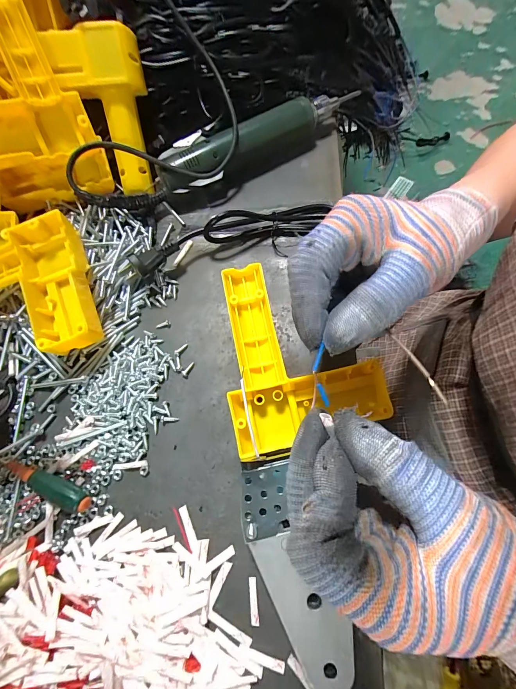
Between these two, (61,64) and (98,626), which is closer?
(98,626)

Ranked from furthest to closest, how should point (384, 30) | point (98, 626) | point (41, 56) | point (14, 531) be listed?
point (384, 30)
point (41, 56)
point (14, 531)
point (98, 626)

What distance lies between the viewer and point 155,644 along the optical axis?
194 millimetres

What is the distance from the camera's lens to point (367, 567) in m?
0.11

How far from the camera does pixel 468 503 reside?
0.389 ft

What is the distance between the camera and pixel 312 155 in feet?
1.19

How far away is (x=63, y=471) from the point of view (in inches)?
9.57

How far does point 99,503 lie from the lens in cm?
23.8

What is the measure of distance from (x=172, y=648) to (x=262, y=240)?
32.8 centimetres

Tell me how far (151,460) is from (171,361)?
8.3 centimetres

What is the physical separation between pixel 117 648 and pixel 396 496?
20.4 centimetres

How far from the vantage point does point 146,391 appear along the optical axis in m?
0.26

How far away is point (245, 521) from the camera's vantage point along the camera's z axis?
0.672 ft

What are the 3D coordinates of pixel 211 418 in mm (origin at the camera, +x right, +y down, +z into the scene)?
(-39, 61, 256)

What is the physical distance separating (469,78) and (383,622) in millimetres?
2389

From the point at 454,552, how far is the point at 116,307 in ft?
0.97

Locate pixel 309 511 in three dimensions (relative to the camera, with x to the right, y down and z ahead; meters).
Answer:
(0.021, 0.068, 0.125)

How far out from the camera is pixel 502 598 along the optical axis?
107mm

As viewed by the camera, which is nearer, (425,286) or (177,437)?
(425,286)

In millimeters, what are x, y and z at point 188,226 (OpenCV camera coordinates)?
(-75, -127, 333)

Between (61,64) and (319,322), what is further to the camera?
(61,64)

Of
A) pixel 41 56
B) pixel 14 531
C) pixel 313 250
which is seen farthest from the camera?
pixel 41 56

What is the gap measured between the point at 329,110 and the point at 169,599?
1.591ft
